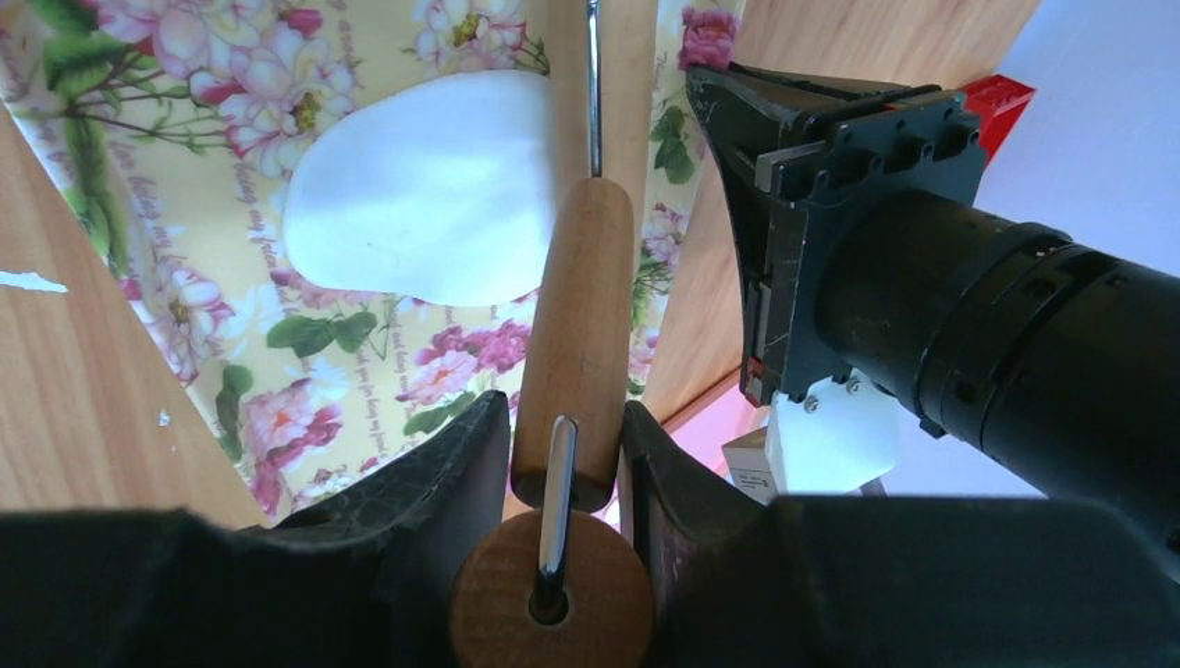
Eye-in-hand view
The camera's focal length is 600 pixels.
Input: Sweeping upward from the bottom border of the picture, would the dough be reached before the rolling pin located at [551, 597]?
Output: no
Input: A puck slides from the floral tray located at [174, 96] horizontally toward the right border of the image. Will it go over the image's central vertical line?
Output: yes
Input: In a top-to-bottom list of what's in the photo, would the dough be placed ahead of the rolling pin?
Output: yes
